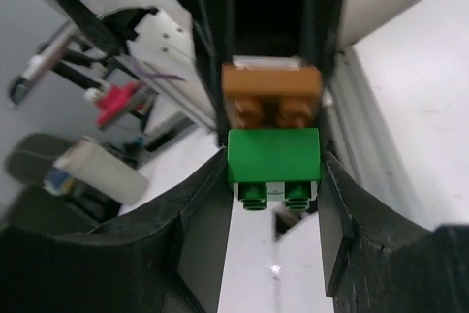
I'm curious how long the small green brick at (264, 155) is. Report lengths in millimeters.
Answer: 31mm
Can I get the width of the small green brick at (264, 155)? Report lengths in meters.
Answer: 0.019m
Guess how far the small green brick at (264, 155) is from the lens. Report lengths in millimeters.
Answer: 130mm
